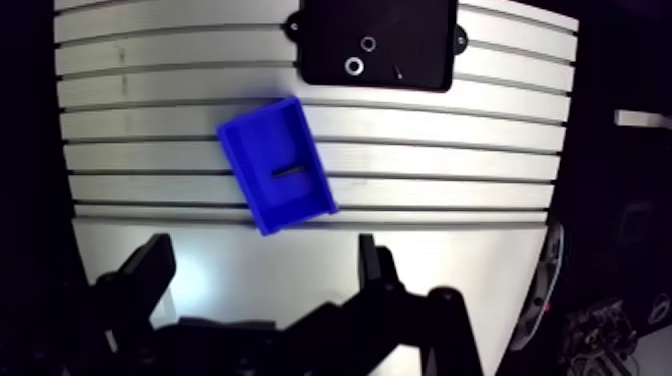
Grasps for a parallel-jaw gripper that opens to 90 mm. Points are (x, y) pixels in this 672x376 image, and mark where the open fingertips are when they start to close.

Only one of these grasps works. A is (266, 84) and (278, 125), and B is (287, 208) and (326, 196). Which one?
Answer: A

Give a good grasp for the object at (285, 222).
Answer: [[227, 176], [256, 156]]

